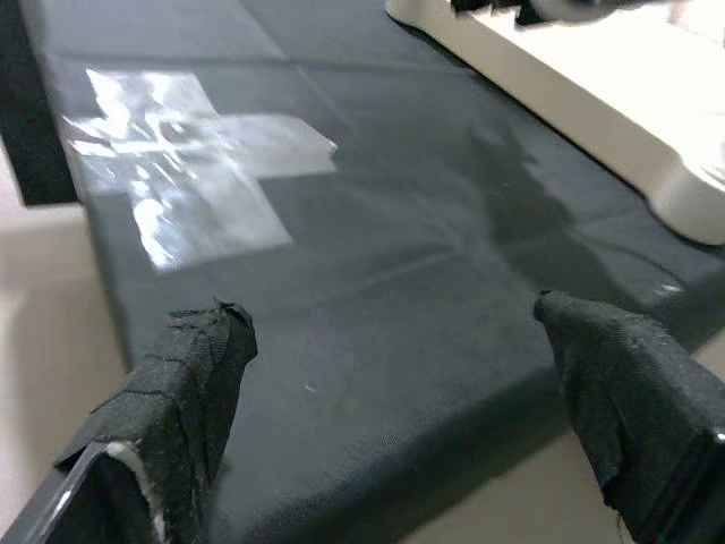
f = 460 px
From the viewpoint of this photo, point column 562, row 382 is 96 millimetres away.
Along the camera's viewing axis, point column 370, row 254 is 237 millimetres out.
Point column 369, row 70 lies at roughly 383 millimetres from the camera.
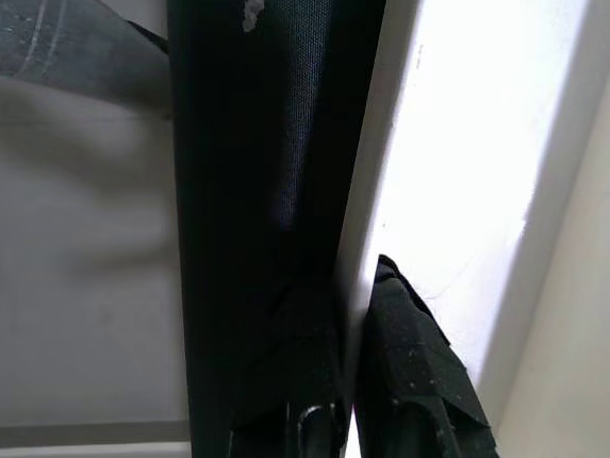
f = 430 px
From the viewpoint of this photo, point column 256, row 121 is 100 millimetres away.
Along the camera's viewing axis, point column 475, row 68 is 117 millimetres out.
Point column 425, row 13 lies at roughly 65 millimetres from the camera.
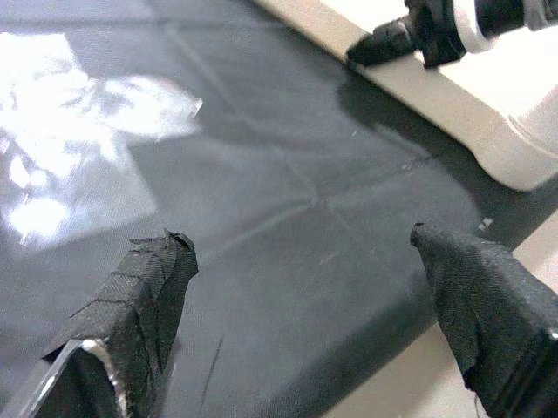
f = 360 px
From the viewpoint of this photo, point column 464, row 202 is 304 millimetres away.
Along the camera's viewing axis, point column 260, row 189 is 248 millimetres out.
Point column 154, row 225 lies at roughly 206 millimetres from the camera.
